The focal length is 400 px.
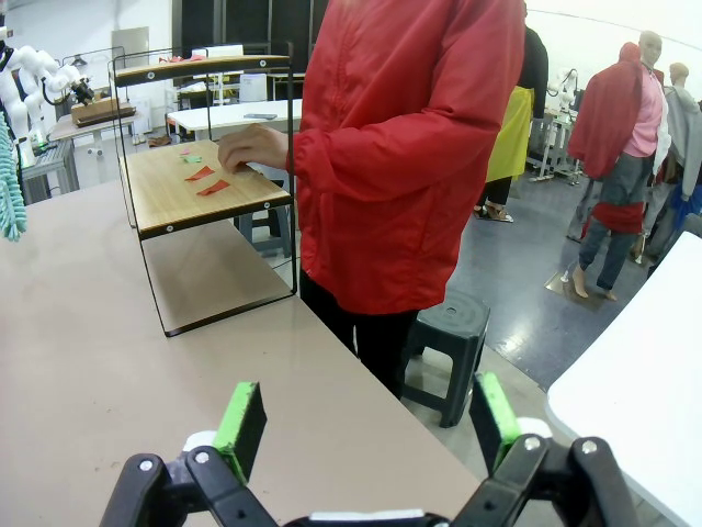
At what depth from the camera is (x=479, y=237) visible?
9.155 feet

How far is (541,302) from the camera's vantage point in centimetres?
211.9

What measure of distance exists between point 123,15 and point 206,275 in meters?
6.397

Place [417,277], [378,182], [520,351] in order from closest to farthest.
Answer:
[378,182] → [417,277] → [520,351]

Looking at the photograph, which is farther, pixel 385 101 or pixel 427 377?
pixel 427 377

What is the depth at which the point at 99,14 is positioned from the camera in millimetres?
4138

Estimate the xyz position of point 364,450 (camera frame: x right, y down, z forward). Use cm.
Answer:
(1.3, 17.9, 37.7)

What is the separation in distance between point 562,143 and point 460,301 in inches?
160.82

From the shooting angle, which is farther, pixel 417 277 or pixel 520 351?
pixel 520 351

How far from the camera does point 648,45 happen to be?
148.2 centimetres

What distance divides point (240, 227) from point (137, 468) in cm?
229.4

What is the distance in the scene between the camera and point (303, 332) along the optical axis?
533mm

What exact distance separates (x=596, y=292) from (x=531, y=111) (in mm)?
1311

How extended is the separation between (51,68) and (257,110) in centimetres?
139.7

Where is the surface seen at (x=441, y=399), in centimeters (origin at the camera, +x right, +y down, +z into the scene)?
(33.0, 45.3, 137.9)

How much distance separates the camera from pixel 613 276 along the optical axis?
81.53 inches

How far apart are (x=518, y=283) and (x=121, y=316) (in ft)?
7.292

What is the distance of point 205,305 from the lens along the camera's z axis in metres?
0.566

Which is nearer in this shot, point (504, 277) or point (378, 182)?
point (378, 182)

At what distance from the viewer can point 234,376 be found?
453 millimetres

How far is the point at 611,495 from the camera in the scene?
67 millimetres

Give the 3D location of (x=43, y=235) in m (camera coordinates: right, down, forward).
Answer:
(-0.731, -0.095, 0.732)

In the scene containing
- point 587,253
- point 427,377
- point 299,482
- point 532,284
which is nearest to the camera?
point 299,482
